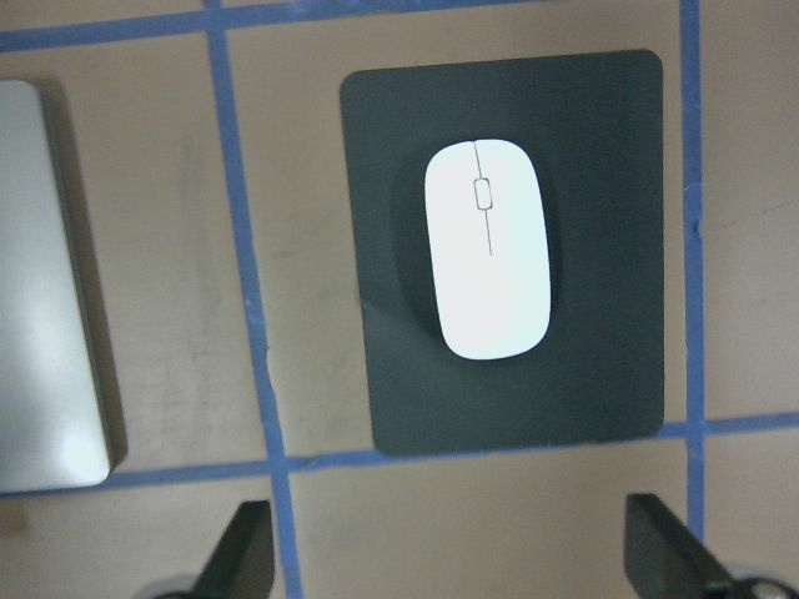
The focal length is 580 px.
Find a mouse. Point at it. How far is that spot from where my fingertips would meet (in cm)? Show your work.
Where the fingertips would meet: pixel (444, 508), depth ≈ 16.0 cm
Mouse: pixel (487, 227), depth ≈ 28.2 cm
Forward = object depth − fingertip depth = 28.2 − 16.0 = 12.2 cm
Right of the fingertips ≈ 3.0 cm
Down from the fingertips ≈ -9.3 cm
Straight-line distance = √(forward² + right² + down²) = √(12.2² + 3.0² + (-9.3)²) = 15.6 cm
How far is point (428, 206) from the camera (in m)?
0.283
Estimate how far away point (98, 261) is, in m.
0.305
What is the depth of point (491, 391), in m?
0.321
